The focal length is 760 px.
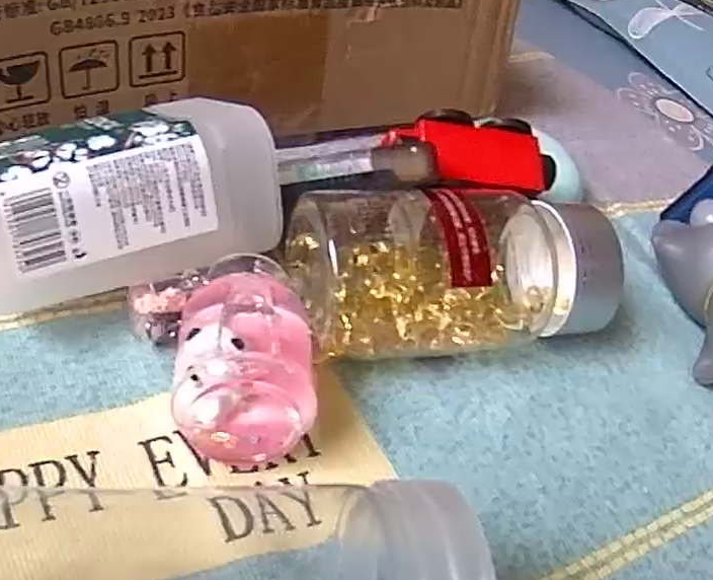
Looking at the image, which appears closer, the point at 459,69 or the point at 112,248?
the point at 112,248

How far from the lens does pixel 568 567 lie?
173mm

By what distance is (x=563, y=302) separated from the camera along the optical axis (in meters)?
0.213

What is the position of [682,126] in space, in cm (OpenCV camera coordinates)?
(34.4, -17.7, 72.4)

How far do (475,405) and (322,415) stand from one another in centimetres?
4.5

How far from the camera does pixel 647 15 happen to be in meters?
0.824

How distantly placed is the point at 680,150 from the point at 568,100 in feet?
0.225

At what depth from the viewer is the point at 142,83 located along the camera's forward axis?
0.820 ft

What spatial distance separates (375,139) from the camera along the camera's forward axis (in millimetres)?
321

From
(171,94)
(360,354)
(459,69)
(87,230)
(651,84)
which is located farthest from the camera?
(651,84)

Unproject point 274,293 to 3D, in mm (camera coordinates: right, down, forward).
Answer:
(-20, 1, 188)

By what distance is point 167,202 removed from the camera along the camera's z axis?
191mm

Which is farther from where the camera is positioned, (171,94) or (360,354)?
(171,94)

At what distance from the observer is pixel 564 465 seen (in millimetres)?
199

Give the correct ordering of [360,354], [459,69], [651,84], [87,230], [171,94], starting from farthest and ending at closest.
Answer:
[651,84] > [459,69] > [171,94] > [360,354] > [87,230]

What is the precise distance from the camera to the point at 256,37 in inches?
10.36

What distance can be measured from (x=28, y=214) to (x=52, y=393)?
4.8cm

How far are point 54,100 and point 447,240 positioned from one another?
14.0 centimetres

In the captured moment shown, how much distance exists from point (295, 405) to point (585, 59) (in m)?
0.751

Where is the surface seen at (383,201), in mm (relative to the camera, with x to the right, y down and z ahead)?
(8, -24, 202)

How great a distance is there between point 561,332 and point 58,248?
0.144 meters

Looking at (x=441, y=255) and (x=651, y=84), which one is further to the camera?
(x=651, y=84)

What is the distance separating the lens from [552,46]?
0.811 metres
